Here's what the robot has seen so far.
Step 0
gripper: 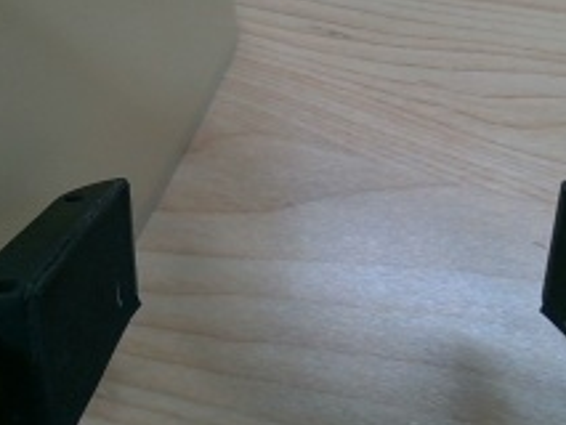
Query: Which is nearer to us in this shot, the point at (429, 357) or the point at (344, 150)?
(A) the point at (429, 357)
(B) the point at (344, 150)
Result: (A) the point at (429, 357)
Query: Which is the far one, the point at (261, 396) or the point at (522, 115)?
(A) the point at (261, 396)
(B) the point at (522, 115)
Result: (B) the point at (522, 115)
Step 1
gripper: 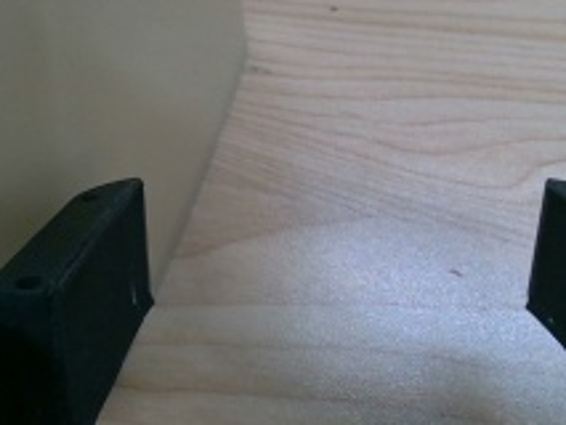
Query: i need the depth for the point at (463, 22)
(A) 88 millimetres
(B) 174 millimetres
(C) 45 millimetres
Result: (B) 174 millimetres
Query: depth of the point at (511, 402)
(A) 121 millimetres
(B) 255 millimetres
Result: (A) 121 millimetres
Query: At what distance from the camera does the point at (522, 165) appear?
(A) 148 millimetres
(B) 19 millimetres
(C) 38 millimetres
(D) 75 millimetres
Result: (A) 148 millimetres
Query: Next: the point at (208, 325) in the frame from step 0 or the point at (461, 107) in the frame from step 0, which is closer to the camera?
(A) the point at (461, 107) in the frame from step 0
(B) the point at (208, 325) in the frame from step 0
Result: (B) the point at (208, 325) in the frame from step 0
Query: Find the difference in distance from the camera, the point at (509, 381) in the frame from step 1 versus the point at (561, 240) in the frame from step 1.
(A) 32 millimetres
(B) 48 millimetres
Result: (A) 32 millimetres
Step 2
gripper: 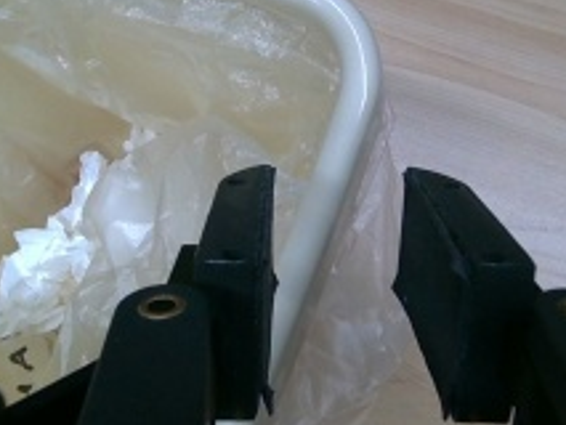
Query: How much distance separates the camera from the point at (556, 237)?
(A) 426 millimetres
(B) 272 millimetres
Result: (B) 272 millimetres
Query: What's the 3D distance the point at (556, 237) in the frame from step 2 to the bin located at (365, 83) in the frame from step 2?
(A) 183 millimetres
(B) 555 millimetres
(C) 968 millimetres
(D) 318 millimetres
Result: (A) 183 millimetres
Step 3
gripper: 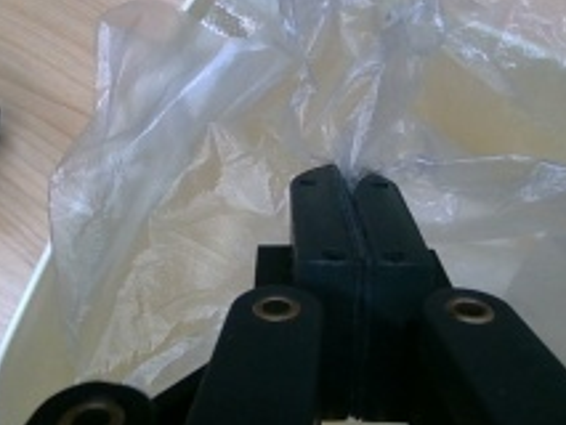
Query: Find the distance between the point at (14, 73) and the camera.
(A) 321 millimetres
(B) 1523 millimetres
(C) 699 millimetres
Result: (A) 321 millimetres
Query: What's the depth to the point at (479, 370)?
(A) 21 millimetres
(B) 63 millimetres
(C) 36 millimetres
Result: (B) 63 millimetres
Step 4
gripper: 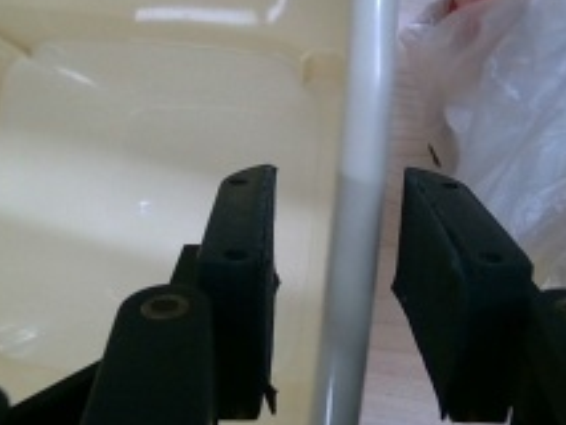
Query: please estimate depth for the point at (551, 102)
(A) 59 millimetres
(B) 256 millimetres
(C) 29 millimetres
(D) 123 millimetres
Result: (D) 123 millimetres
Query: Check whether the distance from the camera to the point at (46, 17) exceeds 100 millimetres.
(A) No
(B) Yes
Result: (B) Yes
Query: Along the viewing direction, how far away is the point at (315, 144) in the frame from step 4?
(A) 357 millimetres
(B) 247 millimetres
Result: (B) 247 millimetres
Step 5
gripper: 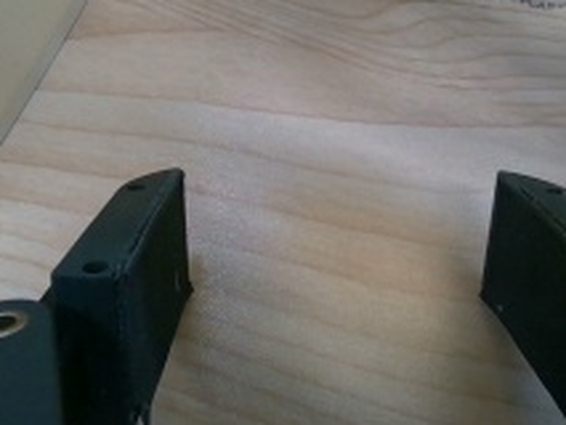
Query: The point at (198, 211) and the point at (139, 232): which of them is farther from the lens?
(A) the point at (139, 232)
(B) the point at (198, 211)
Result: (B) the point at (198, 211)
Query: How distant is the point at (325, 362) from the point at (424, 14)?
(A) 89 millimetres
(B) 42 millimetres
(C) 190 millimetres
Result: (A) 89 millimetres
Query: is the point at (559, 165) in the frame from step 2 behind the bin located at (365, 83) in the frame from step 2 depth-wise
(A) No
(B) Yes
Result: (B) Yes
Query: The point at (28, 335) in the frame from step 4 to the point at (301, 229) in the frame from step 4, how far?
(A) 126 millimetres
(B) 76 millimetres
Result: (A) 126 millimetres
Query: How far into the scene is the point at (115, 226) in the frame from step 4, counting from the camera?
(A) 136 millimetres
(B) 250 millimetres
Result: (B) 250 millimetres
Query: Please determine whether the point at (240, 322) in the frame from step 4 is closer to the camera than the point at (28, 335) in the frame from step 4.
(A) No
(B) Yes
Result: (B) Yes
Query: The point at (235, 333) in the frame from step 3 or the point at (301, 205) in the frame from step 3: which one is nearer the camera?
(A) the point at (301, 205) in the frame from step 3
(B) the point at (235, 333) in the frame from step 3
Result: (B) the point at (235, 333) in the frame from step 3
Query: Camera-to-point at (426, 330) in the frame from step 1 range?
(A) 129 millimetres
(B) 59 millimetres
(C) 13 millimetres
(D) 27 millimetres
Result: (A) 129 millimetres
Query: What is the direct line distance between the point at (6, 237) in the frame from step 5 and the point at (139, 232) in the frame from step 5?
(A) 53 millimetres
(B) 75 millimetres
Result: (A) 53 millimetres
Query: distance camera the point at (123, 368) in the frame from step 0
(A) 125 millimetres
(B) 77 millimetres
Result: (A) 125 millimetres
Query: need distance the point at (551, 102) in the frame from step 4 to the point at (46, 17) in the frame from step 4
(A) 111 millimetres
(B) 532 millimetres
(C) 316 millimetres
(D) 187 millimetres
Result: (D) 187 millimetres
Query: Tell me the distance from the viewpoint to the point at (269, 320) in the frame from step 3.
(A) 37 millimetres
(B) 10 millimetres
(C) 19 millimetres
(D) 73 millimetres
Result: (D) 73 millimetres
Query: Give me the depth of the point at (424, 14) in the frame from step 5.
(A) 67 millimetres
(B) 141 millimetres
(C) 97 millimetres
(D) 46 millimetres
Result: (B) 141 millimetres
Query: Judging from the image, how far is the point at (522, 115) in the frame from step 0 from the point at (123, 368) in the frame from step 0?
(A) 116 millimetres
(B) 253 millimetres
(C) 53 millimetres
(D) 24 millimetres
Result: (A) 116 millimetres
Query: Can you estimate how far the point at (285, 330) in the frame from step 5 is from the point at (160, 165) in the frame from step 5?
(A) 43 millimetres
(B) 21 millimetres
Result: (A) 43 millimetres
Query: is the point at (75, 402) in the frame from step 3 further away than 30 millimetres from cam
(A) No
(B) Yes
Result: (B) Yes
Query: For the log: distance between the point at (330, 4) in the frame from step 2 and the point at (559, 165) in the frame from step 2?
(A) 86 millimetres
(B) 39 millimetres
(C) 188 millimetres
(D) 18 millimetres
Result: (C) 188 millimetres
